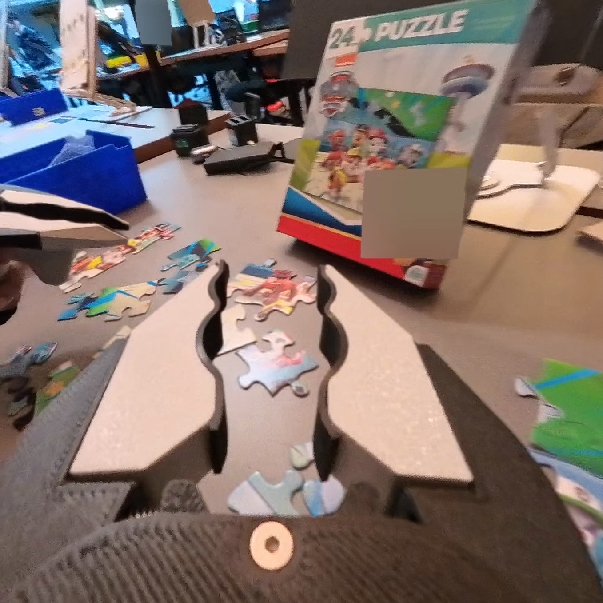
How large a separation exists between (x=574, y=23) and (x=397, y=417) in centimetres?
35.0

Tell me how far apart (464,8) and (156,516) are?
0.364 m

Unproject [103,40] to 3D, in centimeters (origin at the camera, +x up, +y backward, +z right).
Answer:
(306.1, -397.5, -233.0)

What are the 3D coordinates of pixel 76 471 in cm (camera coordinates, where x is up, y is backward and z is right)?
(-3.0, -6.0, -4.0)

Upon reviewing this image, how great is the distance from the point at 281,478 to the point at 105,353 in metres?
0.164

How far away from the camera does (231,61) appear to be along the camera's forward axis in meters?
2.399

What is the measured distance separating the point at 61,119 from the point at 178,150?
42.47 inches

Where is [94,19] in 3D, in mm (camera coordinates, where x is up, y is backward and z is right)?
(814, -976, -599)

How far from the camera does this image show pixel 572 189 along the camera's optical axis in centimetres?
41.9

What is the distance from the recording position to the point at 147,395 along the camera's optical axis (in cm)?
7.5

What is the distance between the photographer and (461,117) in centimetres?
27.8

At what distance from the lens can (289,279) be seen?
369mm

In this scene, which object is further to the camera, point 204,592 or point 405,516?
point 405,516

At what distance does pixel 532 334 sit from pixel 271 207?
1.158ft

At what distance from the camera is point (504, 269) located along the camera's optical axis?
338 mm

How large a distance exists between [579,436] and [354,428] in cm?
21.1

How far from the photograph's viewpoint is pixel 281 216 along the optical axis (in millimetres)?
400

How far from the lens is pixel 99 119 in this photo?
1.215 metres

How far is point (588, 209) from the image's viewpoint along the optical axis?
15.47 inches
